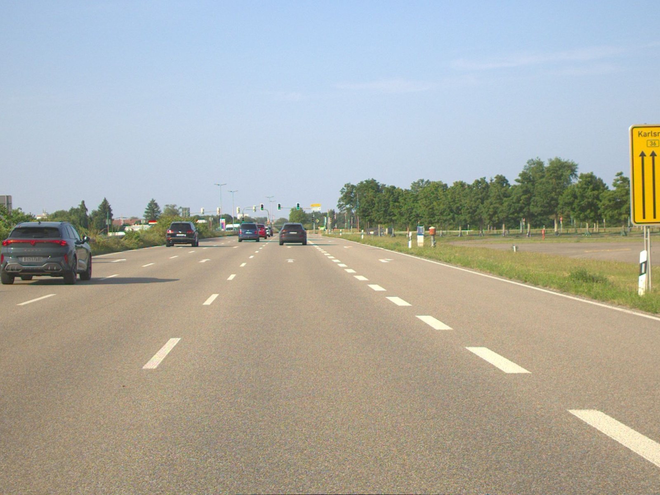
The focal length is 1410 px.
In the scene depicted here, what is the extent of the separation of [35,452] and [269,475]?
1.91 metres

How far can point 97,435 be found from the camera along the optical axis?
10296 mm

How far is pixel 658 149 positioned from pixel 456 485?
23762 millimetres

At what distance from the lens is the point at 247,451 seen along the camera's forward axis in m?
9.61

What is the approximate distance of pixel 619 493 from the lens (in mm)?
8186

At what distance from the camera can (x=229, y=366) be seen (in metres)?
15.3

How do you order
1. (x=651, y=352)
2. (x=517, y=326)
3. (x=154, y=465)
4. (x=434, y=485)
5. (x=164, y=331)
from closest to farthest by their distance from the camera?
(x=434, y=485) < (x=154, y=465) < (x=651, y=352) < (x=164, y=331) < (x=517, y=326)

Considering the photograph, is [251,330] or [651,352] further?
[251,330]

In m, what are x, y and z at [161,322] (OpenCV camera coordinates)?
(-2.62, 1.15, 21.90)

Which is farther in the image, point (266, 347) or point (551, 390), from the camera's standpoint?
point (266, 347)

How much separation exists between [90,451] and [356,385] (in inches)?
170

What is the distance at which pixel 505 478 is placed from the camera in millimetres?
8597

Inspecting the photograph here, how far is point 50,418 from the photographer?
11.1m

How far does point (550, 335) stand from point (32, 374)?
8000 mm

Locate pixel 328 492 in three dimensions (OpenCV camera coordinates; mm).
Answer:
(-9, 1404, 8157)

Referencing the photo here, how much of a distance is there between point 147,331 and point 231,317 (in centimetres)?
344

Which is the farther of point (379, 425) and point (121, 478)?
point (379, 425)

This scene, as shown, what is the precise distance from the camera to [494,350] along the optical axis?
1727cm

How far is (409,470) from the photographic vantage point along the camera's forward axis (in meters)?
8.86

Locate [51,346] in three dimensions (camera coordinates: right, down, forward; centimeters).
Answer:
(-348, 123, 1769)

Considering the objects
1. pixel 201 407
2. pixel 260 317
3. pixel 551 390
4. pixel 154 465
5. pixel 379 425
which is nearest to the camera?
pixel 154 465

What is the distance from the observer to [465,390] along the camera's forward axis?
43.2 ft

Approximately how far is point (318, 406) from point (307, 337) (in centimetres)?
720
